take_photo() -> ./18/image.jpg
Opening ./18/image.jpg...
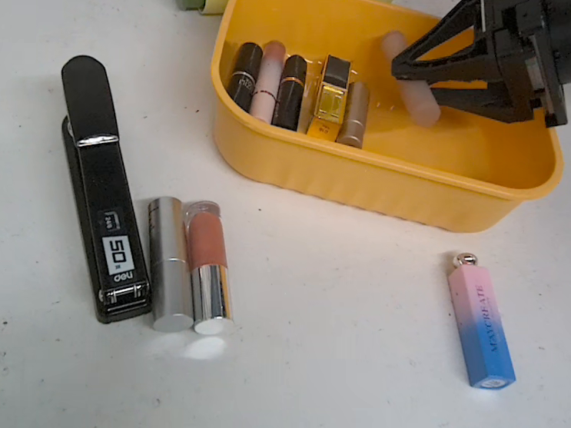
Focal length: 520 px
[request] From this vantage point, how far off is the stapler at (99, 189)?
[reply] 282mm
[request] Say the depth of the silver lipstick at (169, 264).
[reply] 296mm
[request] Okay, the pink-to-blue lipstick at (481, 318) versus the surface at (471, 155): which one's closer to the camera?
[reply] The pink-to-blue lipstick at (481, 318)
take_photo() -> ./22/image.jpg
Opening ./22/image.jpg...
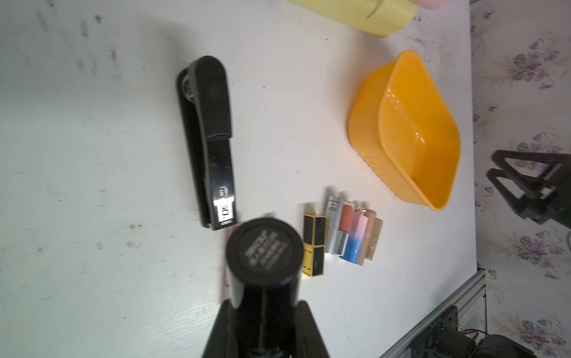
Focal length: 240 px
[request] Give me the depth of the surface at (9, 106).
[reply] 167mm
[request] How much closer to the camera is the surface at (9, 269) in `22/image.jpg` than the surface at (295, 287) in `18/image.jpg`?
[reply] 164mm
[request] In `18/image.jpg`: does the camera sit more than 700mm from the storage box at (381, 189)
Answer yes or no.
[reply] No
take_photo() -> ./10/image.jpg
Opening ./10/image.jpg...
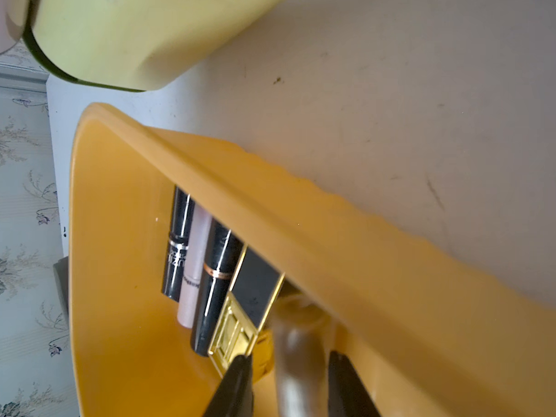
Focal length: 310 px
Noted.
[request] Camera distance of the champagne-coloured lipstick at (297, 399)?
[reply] 110mm
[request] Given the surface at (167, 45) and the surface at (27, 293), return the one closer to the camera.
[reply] The surface at (167, 45)
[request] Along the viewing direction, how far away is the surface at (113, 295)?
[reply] 181mm
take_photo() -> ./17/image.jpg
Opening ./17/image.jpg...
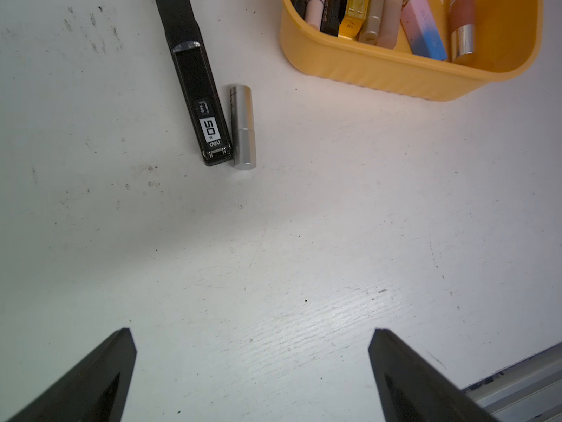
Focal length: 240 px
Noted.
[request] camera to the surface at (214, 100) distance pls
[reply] 201mm
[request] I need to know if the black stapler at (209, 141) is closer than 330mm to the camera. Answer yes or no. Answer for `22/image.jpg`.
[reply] Yes
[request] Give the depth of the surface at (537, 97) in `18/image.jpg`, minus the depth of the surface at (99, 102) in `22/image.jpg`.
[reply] 141mm
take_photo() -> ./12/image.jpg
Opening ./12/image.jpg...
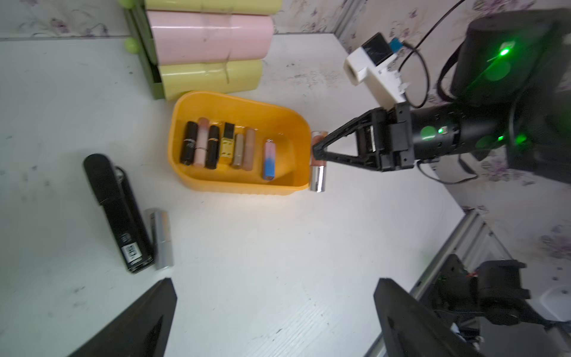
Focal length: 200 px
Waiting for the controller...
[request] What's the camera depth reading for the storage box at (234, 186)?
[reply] 301mm
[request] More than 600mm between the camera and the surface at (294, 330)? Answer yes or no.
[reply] No
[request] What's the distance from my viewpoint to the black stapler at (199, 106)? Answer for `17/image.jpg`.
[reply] 199mm
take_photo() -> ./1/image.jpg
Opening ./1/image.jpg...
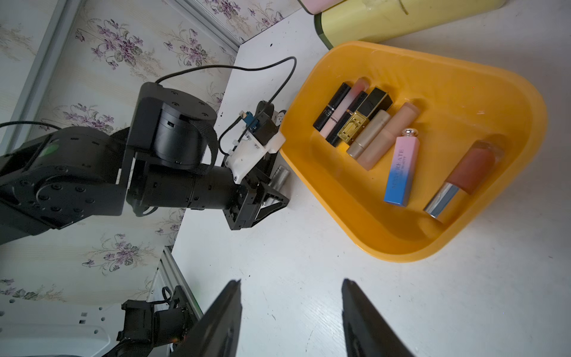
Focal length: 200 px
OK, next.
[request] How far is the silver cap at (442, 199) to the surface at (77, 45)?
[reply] 817mm
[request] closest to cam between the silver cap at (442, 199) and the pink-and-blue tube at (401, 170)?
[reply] The silver cap
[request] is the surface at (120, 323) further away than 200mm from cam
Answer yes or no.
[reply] Yes
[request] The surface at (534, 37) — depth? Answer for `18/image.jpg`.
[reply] 302mm
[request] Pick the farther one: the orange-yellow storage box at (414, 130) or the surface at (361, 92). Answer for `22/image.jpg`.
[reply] The orange-yellow storage box at (414, 130)
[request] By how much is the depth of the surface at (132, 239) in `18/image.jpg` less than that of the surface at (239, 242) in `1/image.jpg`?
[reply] 137mm
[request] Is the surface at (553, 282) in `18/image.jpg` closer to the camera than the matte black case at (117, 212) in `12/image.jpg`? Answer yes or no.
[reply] No
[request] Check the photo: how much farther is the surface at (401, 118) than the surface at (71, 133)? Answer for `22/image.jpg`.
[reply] 261mm
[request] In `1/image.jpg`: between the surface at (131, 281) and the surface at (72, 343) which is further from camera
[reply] The surface at (131, 281)
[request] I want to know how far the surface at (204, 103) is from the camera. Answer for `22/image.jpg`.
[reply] 191mm
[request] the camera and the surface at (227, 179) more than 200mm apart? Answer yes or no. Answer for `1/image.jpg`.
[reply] Yes
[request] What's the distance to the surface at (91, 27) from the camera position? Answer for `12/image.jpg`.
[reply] 389mm
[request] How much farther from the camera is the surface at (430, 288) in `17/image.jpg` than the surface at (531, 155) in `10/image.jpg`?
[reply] 197mm
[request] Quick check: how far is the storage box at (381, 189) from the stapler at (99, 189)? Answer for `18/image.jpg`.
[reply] 179mm
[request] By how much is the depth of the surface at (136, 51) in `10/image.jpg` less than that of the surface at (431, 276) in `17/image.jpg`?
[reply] 143mm
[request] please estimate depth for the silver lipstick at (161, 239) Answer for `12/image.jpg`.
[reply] 276mm
